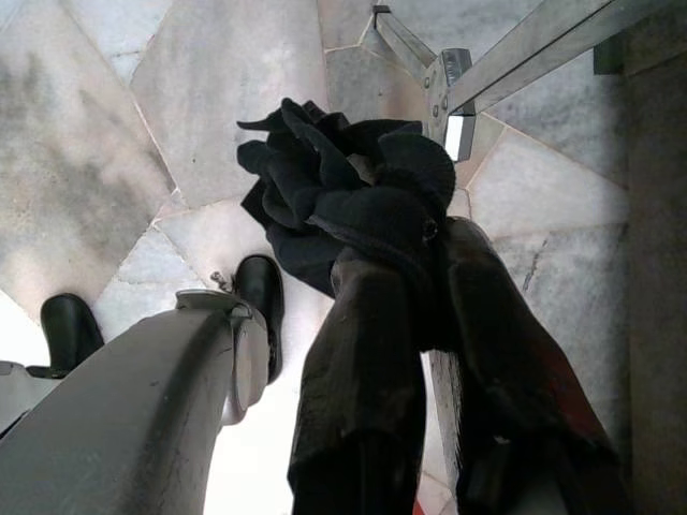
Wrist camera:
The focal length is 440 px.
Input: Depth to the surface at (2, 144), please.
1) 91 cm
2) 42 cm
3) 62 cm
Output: 3
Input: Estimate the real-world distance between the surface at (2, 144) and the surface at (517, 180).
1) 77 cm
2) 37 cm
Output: 1
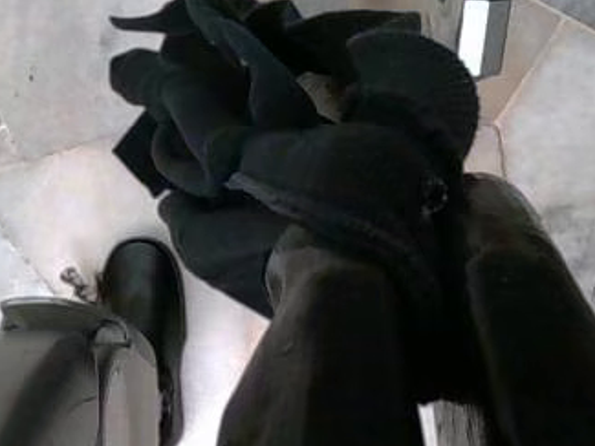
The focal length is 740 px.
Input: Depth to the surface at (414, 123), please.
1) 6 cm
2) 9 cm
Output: 2
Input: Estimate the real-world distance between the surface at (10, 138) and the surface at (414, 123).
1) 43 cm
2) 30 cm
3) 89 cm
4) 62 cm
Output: 4
